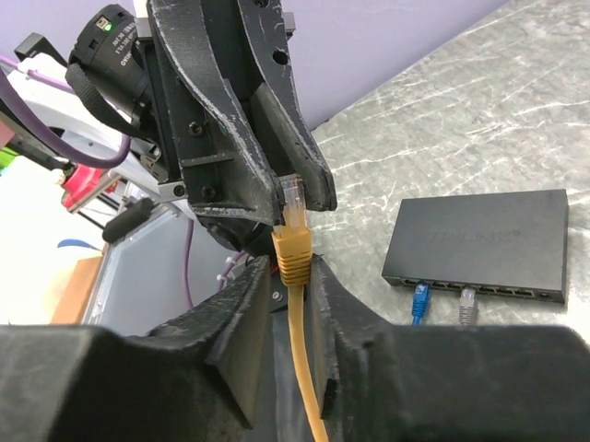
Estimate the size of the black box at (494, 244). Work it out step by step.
Actual span ≈ 15.8 cm
Opposite edges: (391, 242), (566, 246)
Span in pixels = √((566 − 391)² + (246 − 242)²) = 175 px
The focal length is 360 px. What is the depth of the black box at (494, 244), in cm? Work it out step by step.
Distance = focal length × actual span ÷ span in pixels = 360 × 15.8 ÷ 175 = 32.5 cm
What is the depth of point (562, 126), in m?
0.38
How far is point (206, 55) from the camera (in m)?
0.15
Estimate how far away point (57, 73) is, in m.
0.37
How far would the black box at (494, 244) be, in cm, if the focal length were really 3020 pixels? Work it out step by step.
Distance = focal length × actual span ÷ span in pixels = 3020 × 15.8 ÷ 175 = 272.7 cm
